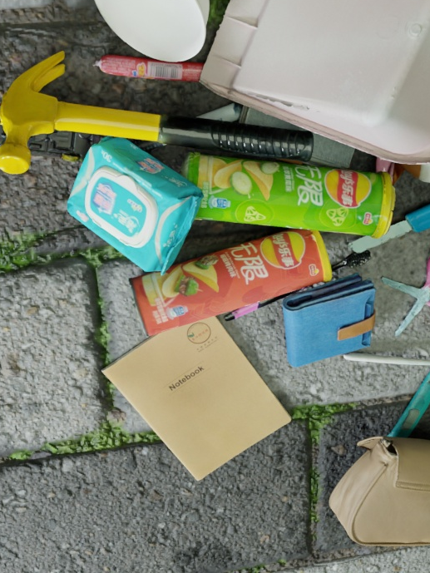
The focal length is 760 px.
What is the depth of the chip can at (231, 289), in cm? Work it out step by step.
Opposite edges: (138, 309), (326, 248)
Actual size parallel to the image plane ~ 21.8 cm
Size in pixels = sqrt((326 - 138)**2 + (309 - 248)**2) = 198 px
Depth = focal length * actual size / size in pixels = 760 * 21.8 / 198 = 83.7 cm
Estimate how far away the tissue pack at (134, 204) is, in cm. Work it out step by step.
Opposite edges: (80, 167), (185, 238)
Actual size parallel to the image plane ~ 12.7 cm
Size in pixels = sqrt((185 - 80)**2 + (238 - 167)**2) = 127 px
Depth = focal length * actual size / size in pixels = 760 * 12.7 / 127 = 76.0 cm
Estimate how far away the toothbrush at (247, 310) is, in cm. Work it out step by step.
Opposite edges: (223, 317), (369, 252)
Actual size parallel to the image plane ~ 18.8 cm
Size in pixels = sqrt((369 - 223)**2 + (317 - 252)**2) = 160 px
Depth = focal length * actual size / size in pixels = 760 * 18.8 / 160 = 89.3 cm
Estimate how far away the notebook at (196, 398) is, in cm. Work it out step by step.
Opposite edges: (152, 336), (239, 454)
Actual size parallel to the image plane ~ 18.0 cm
Size in pixels = sqrt((239 - 152)**2 + (454 - 336)**2) = 147 px
Depth = focal length * actual size / size in pixels = 760 * 18.0 / 147 = 93.1 cm
